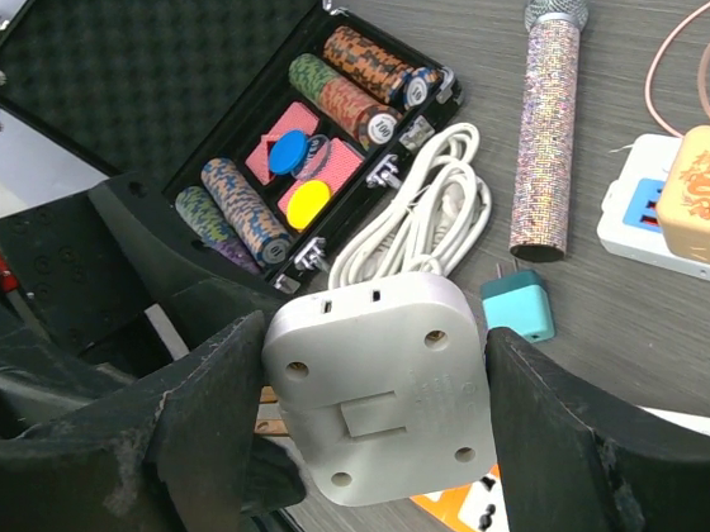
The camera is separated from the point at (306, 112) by 22.9 in.
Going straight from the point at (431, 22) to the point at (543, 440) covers 20.9 in.
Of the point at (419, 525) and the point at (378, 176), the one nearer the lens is the point at (419, 525).
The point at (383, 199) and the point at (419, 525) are 10.6 in apart.
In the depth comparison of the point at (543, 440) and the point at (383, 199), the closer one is the point at (543, 440).
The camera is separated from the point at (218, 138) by 24.4 in.
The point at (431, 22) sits 21.5 in from the camera.
